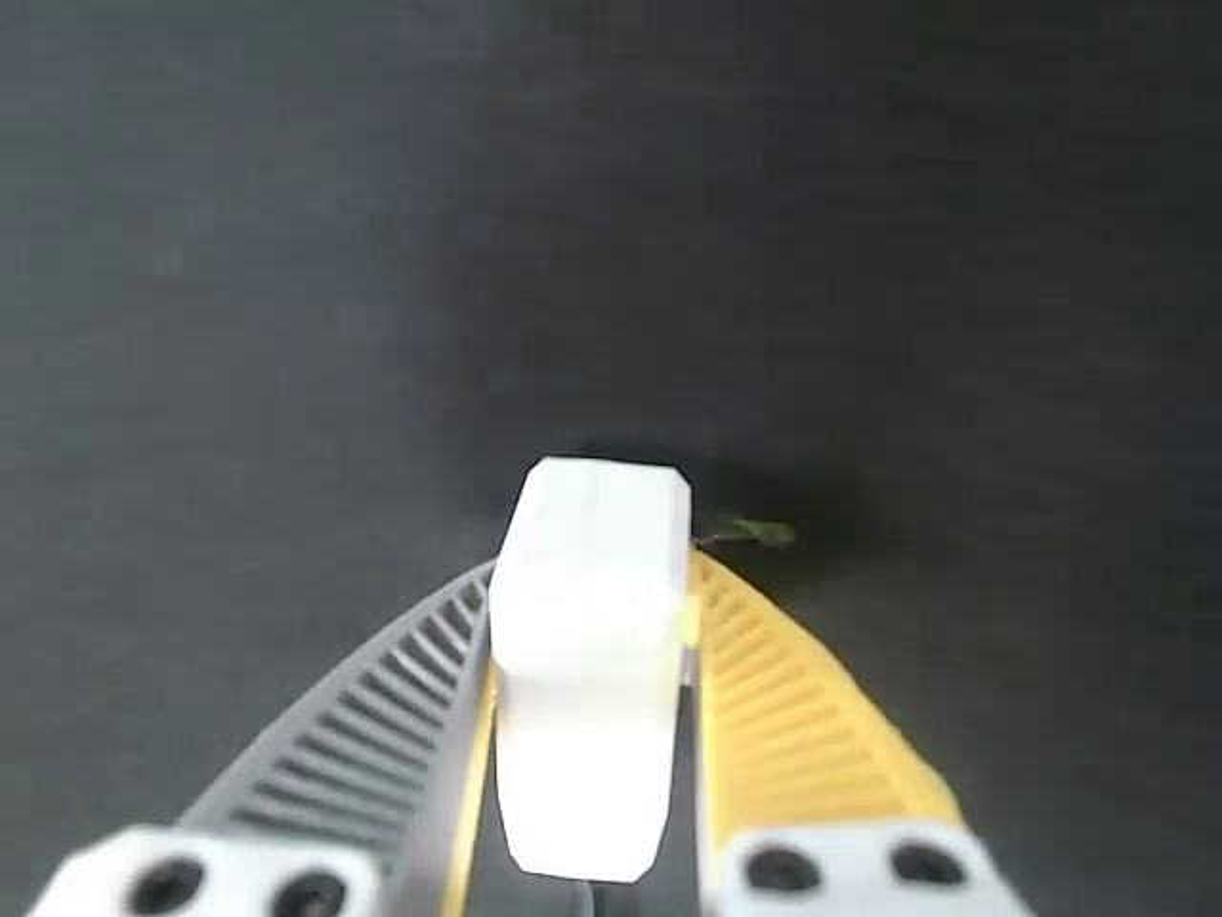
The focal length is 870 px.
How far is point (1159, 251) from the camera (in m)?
0.10
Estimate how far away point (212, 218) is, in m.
0.12
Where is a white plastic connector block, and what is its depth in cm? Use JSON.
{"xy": [587, 707], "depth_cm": 10.5}
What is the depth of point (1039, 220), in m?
0.10
